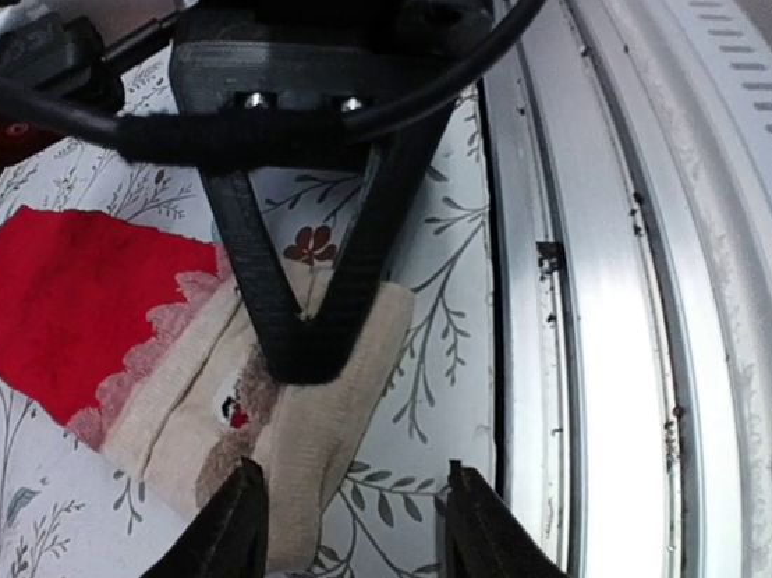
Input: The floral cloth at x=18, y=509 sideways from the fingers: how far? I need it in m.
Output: Left 0.131m
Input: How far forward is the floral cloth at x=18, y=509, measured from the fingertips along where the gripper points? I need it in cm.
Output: 1.5cm
